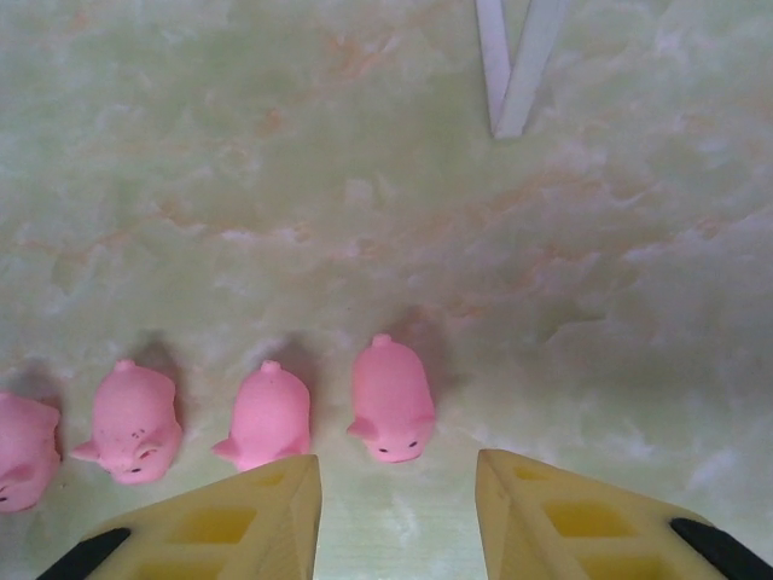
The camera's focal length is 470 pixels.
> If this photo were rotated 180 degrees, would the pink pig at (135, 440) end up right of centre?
yes
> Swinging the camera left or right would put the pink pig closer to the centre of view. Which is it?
left
